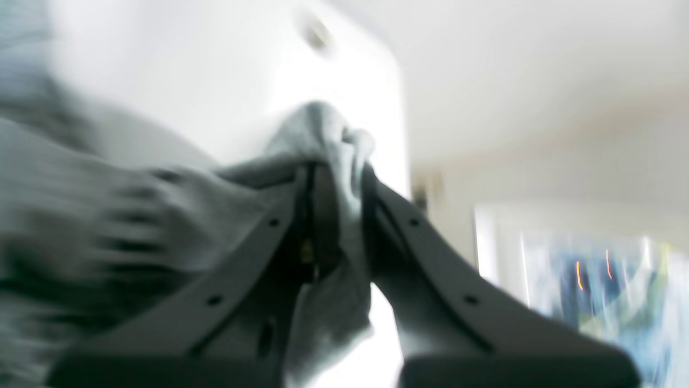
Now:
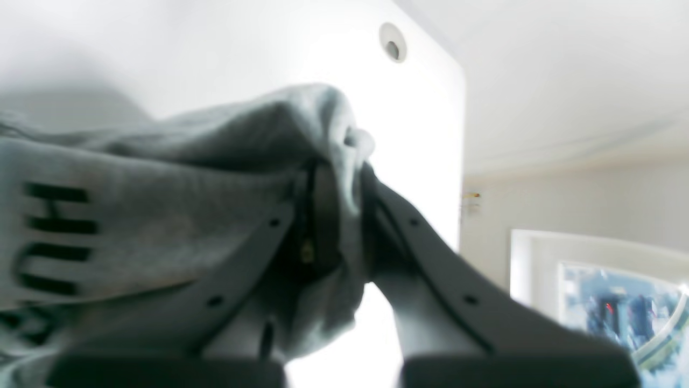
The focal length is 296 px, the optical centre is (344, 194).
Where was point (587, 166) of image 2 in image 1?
[536, 142]
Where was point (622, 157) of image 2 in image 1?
[565, 130]
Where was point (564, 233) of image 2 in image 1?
[522, 207]
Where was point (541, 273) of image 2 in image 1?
[505, 247]
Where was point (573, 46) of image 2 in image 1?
[504, 30]
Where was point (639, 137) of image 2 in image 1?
[576, 110]
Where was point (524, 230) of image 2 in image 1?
[486, 207]
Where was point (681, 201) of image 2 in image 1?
[620, 166]
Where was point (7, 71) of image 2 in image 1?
out of view
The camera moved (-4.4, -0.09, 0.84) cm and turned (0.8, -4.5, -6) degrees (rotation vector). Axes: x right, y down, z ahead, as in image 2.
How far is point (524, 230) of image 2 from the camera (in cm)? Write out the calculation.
Match in image 1: (486, 207)
Lens distortion: small
With the camera's turn undone = (486, 207) rotated by (-0.8, 4.5, 6) degrees = (513, 228)
Shift in x = 513 - 524 = -11 px
Pixels from centre = 513 - 344 = 169 px
Depth = (focal length × move right - pixels from centre × move ahead) / shift = (296 × (-4.4) - 169 × 0.84) / (-11) = (-1302.4 - 141.96) / (-11) = -1444.36 / (-11) = 131.3 cm
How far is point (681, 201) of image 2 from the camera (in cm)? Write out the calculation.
Match in image 1: (620, 166)
Lens distortion: too large to triangulate
Depth by eye ≈ 93.7 cm
